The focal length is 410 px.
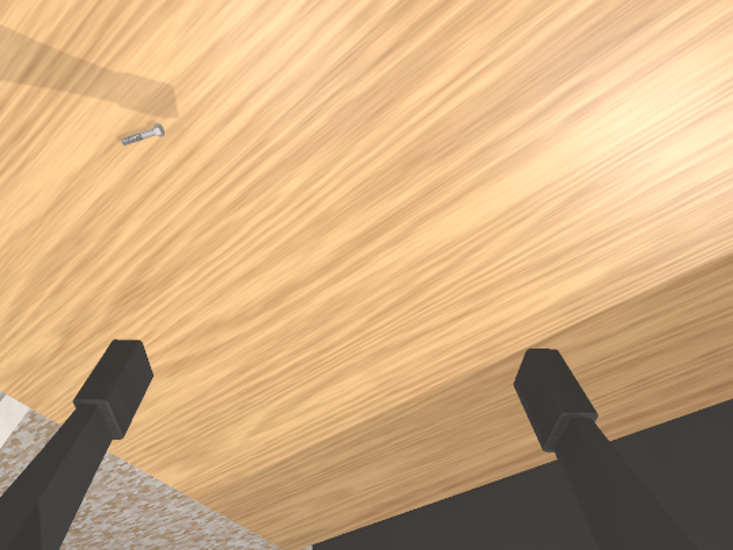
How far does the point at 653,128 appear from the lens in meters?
0.248

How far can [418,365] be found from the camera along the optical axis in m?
0.340

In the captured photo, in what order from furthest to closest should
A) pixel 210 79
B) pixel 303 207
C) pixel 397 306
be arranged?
pixel 397 306
pixel 303 207
pixel 210 79

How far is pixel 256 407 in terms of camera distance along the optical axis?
35.6cm

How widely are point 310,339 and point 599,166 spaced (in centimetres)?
21.9

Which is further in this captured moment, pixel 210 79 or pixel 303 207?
pixel 303 207

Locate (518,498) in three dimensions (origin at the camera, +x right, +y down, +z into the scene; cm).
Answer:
(16.6, 25.1, 47.7)

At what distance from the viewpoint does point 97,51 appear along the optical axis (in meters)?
0.197

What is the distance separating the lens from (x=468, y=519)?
490 mm

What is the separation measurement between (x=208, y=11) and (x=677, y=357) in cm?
40.6

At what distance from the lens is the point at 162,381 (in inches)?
13.01

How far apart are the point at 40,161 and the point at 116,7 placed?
0.101 meters

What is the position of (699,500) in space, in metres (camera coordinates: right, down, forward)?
(0.292, 0.201, 0.399)

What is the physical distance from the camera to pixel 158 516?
6.637 feet

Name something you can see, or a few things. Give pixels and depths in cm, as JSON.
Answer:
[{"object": "bolt", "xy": [144, 135], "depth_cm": 21.6}]

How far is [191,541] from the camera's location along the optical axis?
7.169ft
